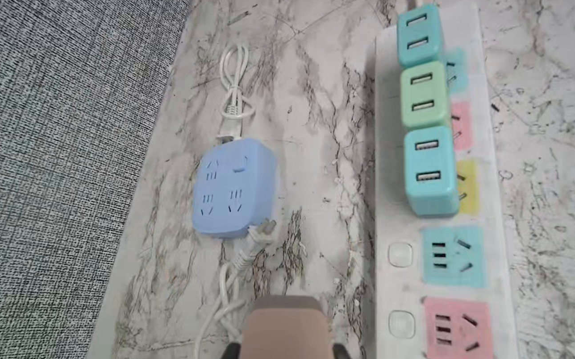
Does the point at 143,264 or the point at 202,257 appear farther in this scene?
the point at 143,264

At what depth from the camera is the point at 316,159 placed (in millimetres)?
295

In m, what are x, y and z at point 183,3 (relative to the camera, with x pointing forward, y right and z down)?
(0.550, -0.191, -0.300)

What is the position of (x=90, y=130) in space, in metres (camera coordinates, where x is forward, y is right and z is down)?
(0.450, -0.301, -0.069)

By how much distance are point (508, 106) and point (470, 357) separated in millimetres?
164

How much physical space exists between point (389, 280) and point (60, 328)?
0.47 m

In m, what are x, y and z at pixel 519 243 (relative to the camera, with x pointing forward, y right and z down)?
(0.195, 0.149, 0.039)

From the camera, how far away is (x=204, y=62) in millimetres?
448

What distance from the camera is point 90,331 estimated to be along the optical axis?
403 millimetres

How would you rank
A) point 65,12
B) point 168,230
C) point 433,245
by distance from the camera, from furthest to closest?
point 65,12 → point 168,230 → point 433,245

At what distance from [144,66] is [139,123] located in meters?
0.09

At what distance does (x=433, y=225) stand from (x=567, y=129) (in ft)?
0.35

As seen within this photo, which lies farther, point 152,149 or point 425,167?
point 152,149

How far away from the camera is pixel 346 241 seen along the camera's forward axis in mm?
255

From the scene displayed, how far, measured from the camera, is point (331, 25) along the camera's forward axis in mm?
338

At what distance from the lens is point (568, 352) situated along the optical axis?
169 mm

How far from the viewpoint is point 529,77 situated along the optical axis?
0.729ft

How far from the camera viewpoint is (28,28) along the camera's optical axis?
390 millimetres

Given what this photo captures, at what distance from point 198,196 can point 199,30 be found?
29.5cm

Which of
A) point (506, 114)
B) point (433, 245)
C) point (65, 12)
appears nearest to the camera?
point (433, 245)

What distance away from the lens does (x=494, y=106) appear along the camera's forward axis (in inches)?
9.00

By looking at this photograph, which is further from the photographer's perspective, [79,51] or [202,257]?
[79,51]

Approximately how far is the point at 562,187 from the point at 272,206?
221mm
